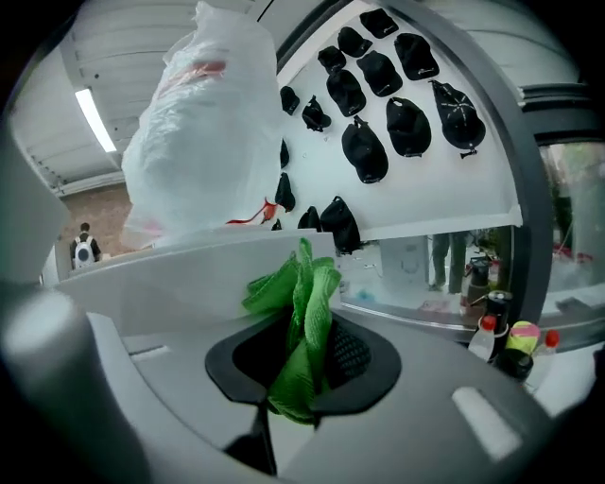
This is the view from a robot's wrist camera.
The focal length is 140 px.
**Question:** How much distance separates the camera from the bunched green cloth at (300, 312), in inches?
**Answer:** 4 in

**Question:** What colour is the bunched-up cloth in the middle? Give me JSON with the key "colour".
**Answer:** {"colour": "green"}

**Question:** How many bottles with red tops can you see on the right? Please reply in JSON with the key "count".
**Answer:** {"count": 2}

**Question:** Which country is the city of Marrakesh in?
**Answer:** Morocco

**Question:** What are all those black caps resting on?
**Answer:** A white panel

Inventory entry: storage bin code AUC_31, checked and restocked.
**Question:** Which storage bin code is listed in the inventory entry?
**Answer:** AUC_31

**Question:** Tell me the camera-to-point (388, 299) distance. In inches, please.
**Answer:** 23 in

